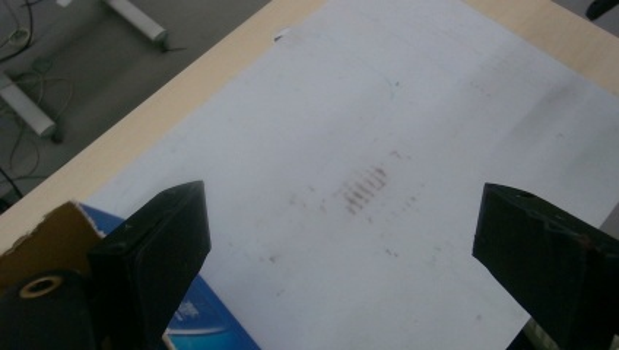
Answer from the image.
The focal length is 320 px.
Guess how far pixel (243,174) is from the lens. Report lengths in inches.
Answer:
~17.3 inches
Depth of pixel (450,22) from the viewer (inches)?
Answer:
~20.5 inches
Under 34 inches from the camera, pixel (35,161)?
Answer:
no
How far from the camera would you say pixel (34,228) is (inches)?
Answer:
~10.4 inches
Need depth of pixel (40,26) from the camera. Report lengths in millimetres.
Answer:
~1476 millimetres
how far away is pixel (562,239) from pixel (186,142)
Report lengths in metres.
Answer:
~0.460 metres
